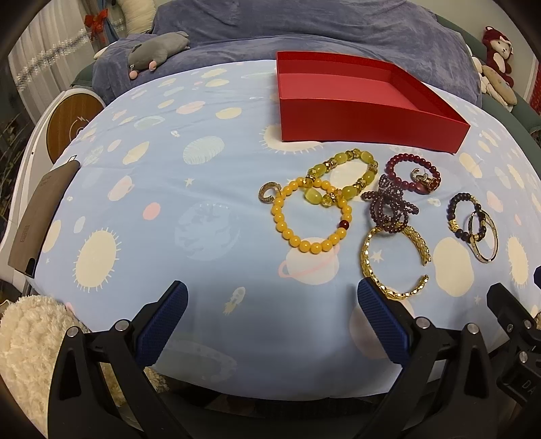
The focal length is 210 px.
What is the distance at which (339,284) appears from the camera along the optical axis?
0.123 m

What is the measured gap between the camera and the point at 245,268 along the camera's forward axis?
133 mm

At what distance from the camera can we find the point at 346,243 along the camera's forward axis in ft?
0.453

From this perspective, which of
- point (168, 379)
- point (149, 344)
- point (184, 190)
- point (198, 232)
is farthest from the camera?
point (184, 190)

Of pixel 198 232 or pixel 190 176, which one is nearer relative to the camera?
pixel 198 232

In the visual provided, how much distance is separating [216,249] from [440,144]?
0.897 feet

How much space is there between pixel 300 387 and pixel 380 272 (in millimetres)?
90

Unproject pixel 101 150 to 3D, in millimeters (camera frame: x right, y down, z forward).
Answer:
(-286, -117, 249)

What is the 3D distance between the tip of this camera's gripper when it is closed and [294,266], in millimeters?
16

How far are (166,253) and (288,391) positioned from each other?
0.418 ft

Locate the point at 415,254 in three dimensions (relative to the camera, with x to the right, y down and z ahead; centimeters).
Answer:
(10.8, 2.6, 12.8)

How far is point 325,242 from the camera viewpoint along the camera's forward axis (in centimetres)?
13.5

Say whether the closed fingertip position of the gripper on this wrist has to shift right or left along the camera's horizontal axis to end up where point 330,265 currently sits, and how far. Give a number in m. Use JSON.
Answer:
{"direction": "right", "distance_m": 0.040}

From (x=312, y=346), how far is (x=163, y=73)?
3.775 ft

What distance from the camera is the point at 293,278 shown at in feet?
0.419

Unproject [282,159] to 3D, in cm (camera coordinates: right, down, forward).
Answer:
(1.0, -5.5, 18.6)

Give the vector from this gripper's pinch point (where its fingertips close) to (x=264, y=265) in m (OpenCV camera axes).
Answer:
(-0.004, -0.004, 0.003)

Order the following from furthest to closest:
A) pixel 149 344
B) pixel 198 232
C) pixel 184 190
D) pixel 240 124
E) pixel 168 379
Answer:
pixel 240 124 > pixel 184 190 > pixel 198 232 > pixel 168 379 > pixel 149 344

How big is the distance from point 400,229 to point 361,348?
0.087 m

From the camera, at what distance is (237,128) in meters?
0.224

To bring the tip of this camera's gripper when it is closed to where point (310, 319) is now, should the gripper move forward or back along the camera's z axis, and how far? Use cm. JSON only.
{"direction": "back", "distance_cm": 1.8}

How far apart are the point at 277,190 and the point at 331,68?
32.4 cm

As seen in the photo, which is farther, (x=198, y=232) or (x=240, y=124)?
(x=240, y=124)

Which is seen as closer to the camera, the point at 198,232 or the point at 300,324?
the point at 300,324

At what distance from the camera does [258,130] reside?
8.57 inches

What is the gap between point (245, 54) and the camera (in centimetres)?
69.9

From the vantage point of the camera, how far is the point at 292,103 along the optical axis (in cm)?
16.3
